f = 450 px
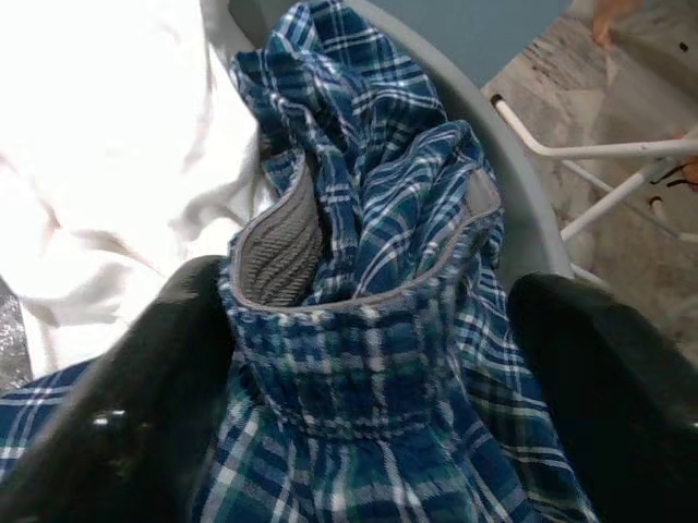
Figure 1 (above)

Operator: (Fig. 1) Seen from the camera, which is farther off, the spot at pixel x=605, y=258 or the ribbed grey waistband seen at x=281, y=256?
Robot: The spot at pixel x=605, y=258
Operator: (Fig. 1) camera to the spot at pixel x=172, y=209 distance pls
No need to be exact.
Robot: 6 inches
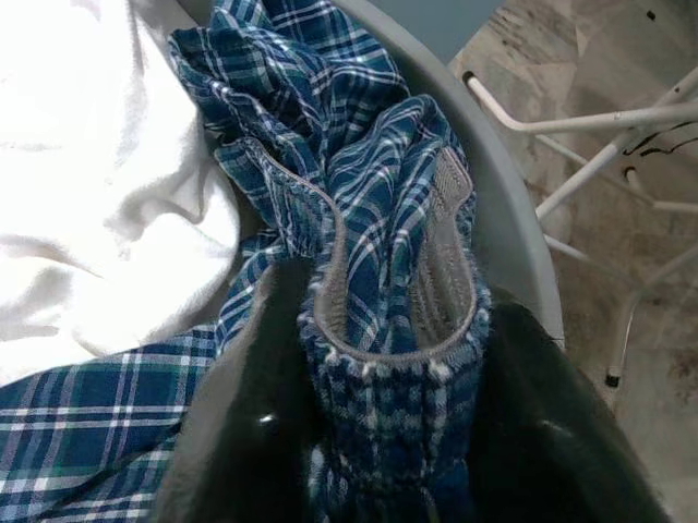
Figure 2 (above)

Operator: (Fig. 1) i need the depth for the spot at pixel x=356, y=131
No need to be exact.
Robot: 6 inches
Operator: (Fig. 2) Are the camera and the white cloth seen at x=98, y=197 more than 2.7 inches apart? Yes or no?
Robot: Yes
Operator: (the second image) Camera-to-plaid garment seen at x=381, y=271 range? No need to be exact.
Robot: 3 inches
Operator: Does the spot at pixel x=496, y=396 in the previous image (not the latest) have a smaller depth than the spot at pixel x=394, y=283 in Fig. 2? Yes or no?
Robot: No
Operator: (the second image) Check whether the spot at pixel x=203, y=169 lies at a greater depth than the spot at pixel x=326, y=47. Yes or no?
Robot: No
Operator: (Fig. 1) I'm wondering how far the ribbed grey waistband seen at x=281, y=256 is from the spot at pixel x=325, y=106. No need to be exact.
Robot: 3 inches
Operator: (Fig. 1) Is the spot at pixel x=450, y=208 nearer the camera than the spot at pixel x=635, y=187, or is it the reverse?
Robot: The spot at pixel x=450, y=208
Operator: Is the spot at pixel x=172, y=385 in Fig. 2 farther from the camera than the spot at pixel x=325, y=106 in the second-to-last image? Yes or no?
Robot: No
